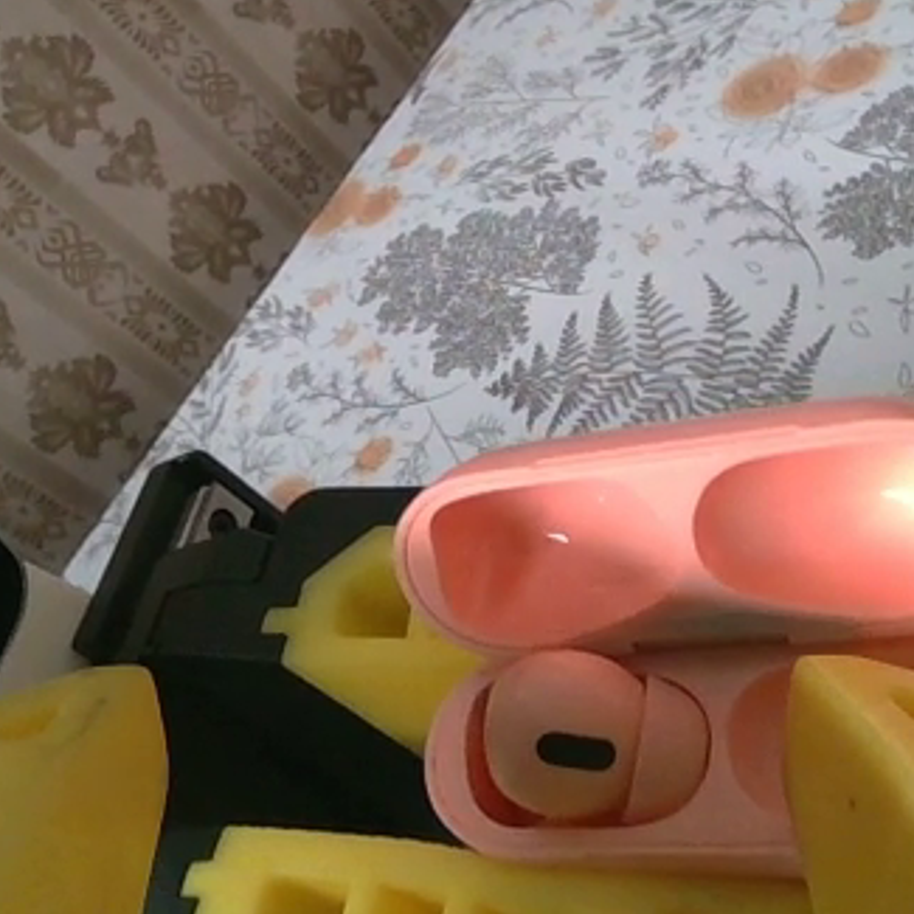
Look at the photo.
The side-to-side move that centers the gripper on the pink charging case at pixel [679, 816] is 18 millimetres to the right.
